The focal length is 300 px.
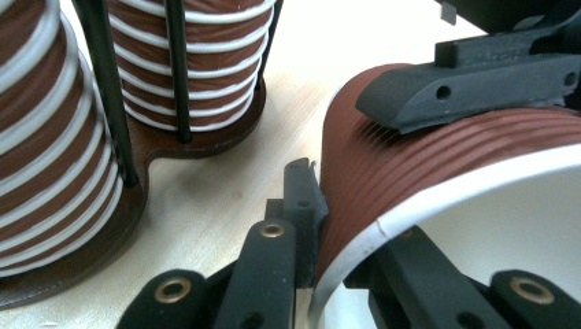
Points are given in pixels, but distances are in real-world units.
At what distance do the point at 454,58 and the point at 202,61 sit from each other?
100 mm

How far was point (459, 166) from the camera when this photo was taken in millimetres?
61

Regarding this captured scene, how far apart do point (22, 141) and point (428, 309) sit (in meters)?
0.101

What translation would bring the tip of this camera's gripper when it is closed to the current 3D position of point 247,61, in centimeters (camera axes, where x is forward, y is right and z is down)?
(3.4, -3.1, -5.8)

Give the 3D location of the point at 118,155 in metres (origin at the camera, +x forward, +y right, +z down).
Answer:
(0.128, -0.074, -0.004)

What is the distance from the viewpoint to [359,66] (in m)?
0.270

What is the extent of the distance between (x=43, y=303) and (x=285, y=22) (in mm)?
261

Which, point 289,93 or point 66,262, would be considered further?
point 289,93

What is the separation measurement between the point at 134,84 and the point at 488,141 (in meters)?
0.144

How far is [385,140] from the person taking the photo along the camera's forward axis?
7.7 cm

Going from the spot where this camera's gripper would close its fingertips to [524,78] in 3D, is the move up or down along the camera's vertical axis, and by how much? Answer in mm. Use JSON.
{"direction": "up", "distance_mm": 29}

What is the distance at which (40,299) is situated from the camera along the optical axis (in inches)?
4.93

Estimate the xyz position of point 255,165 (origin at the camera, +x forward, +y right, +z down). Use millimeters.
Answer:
(189, -21, 1)

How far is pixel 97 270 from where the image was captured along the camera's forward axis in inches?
5.42

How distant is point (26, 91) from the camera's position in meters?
0.071

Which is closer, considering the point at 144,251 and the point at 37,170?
the point at 37,170

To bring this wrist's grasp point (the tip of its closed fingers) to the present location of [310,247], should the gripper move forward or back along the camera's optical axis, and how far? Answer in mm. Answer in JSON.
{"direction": "back", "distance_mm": 33}

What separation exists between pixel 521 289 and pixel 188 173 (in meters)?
0.158

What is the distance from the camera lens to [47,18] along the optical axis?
0.073 metres

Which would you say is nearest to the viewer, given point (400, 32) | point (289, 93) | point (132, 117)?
point (132, 117)

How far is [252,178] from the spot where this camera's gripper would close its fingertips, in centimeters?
7.9

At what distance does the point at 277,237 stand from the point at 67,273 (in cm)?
11.1

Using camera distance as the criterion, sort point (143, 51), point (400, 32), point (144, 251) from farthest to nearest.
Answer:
point (400, 32)
point (144, 251)
point (143, 51)

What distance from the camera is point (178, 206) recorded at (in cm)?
16.3

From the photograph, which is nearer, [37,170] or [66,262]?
[37,170]

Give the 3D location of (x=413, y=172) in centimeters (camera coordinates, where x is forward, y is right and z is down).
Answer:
(6.6, 2.8, 0.2)

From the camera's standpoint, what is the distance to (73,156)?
0.097 m
